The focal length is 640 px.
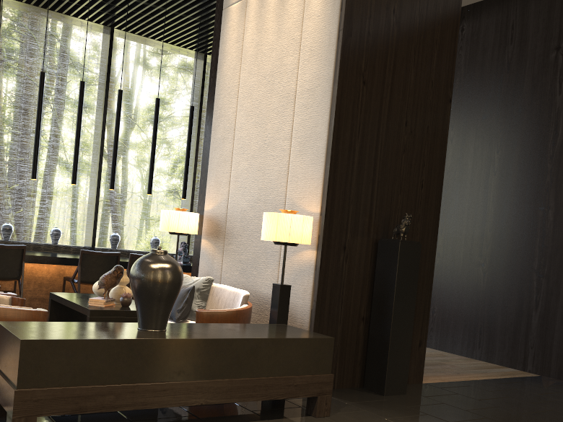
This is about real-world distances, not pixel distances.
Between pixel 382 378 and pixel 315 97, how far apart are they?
2.27m

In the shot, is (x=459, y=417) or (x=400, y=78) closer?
(x=459, y=417)

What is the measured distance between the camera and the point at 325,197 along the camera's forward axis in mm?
4867

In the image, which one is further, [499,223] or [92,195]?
[92,195]

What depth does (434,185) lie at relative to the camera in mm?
5497

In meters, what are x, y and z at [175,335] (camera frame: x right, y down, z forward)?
(-0.61, 0.71, 3.59)

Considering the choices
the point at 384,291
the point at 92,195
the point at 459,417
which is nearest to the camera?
the point at 459,417

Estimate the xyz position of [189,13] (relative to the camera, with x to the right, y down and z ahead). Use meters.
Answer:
(-1.19, -2.54, 8.51)

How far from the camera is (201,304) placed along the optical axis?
558cm

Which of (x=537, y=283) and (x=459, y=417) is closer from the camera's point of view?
(x=459, y=417)

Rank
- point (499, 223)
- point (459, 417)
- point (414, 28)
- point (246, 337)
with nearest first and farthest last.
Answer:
point (246, 337) → point (459, 417) → point (414, 28) → point (499, 223)

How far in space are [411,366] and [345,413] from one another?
139cm

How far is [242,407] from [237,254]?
1.99m

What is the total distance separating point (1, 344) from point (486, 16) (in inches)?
257

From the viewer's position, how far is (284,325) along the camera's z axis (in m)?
4.48

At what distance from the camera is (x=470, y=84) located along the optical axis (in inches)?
304

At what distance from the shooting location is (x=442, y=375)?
5956mm

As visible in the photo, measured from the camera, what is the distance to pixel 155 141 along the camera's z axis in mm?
8475

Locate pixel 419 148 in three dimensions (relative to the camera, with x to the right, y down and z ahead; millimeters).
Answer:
(1154, -514, 5385)

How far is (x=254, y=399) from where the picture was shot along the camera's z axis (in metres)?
3.73

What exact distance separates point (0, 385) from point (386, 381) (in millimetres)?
2790

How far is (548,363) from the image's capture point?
21.0 feet

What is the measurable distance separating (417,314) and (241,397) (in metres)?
2.23
